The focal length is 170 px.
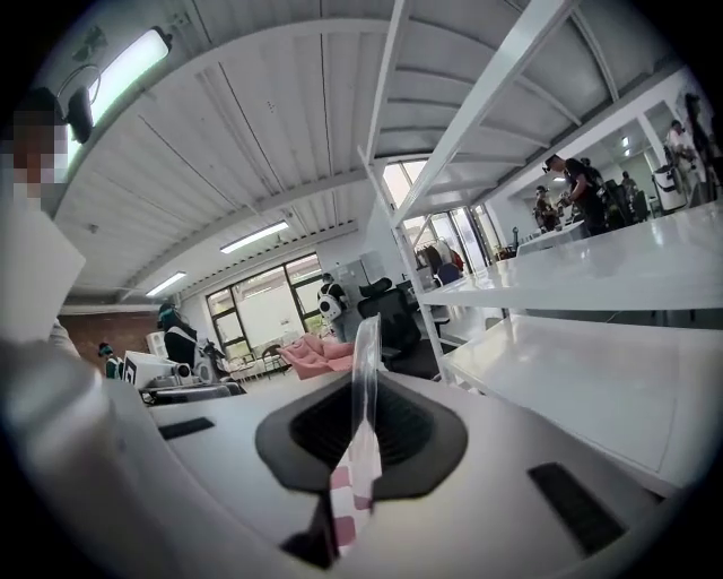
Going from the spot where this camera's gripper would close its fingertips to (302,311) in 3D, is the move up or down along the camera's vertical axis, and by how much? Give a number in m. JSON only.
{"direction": "down", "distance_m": 0.517}

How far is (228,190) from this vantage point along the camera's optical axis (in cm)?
164.0

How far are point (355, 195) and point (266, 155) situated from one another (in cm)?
176.8

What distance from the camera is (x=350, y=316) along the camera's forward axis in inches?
124.63

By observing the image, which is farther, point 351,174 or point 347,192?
point 347,192

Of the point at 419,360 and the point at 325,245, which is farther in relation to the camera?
the point at 325,245

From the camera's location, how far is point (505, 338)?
710mm

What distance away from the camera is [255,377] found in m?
3.51

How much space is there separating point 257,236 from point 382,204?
228.4cm

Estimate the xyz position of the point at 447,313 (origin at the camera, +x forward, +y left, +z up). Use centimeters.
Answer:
(316.5, -164.9, -50.0)

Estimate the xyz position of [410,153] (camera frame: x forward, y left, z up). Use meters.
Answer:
(0.896, -0.292, 0.851)

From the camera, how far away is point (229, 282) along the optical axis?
3.86 meters

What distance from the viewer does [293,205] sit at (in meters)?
2.59

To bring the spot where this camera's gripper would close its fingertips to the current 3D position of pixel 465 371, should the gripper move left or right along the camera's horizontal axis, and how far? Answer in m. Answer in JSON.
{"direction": "right", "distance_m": 0.449}

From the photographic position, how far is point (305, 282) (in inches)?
162.88

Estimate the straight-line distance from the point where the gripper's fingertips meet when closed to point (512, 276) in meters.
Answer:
0.59

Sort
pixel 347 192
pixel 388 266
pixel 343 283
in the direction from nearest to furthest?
1. pixel 347 192
2. pixel 343 283
3. pixel 388 266

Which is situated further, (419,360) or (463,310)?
(463,310)

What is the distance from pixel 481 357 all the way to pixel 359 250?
3706 millimetres

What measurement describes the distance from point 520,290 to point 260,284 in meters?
4.75

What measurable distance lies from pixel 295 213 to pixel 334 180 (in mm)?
1054

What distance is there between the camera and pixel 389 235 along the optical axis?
13.739 ft

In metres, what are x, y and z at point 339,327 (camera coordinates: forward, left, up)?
(3.004, 0.442, -0.697)

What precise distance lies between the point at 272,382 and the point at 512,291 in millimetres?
4006

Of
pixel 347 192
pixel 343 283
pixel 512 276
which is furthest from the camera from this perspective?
pixel 343 283

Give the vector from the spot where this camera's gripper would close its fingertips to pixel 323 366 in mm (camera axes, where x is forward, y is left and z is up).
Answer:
(1521, 404, -744)

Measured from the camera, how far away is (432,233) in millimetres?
4635
